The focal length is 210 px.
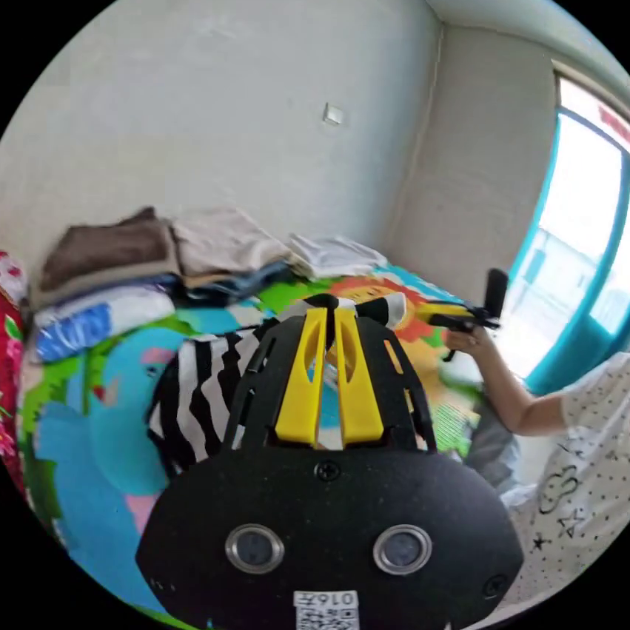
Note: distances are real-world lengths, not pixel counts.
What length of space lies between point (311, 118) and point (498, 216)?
1.434 metres

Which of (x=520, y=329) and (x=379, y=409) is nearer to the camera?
(x=379, y=409)

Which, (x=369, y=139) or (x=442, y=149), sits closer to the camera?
(x=369, y=139)

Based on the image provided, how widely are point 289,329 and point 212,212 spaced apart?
2.510 feet

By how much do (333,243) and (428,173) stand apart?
122.0cm

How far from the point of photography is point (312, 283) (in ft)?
2.321

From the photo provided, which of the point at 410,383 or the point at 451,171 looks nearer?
the point at 410,383

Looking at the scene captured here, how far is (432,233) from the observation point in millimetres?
1460

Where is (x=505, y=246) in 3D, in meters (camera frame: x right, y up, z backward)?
(1.406, 0.495, -1.082)

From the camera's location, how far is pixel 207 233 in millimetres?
564

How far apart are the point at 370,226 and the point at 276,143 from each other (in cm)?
96.4

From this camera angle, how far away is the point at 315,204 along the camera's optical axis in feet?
3.301

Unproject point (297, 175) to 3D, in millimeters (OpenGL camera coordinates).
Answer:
(-92, 642, -839)

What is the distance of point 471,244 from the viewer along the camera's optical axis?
126.6 cm

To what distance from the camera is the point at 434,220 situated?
4.627 feet

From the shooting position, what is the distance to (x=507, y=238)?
3.444ft

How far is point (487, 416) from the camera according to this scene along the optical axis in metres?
0.340

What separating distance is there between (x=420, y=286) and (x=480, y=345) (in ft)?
1.672

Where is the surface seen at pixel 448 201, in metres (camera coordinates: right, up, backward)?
(1.043, 0.890, -1.272)

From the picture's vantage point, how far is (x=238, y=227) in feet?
2.057

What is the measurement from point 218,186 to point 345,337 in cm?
82.9

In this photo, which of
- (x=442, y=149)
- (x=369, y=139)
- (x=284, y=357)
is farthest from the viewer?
(x=442, y=149)

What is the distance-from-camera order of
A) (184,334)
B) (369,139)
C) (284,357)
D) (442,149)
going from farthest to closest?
1. (442,149)
2. (369,139)
3. (184,334)
4. (284,357)
